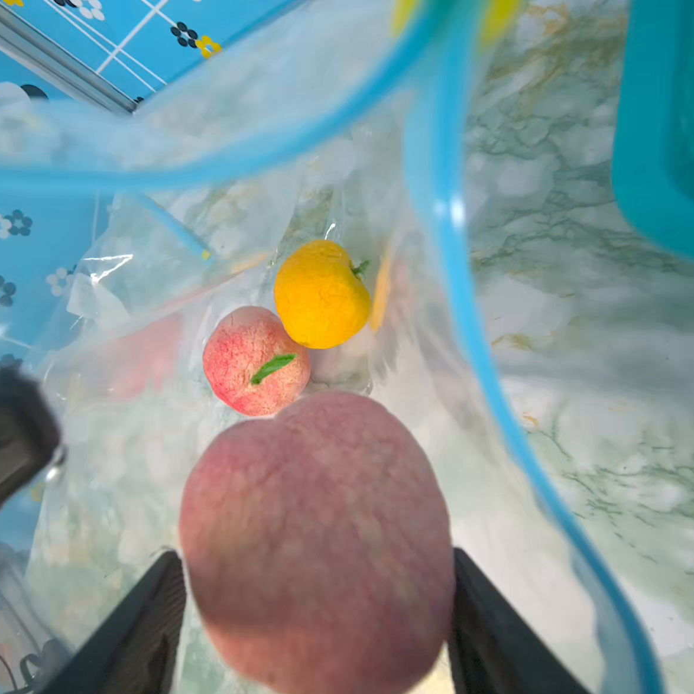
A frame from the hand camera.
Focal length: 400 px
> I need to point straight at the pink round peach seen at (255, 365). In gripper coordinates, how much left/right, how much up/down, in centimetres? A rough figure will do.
Move 3 cm left and 5 cm down.
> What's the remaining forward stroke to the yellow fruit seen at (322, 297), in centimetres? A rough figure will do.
Estimated 17 cm.
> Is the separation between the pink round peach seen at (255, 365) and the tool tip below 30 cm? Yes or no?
yes
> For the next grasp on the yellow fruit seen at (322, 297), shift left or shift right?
Pretty sure it's right.
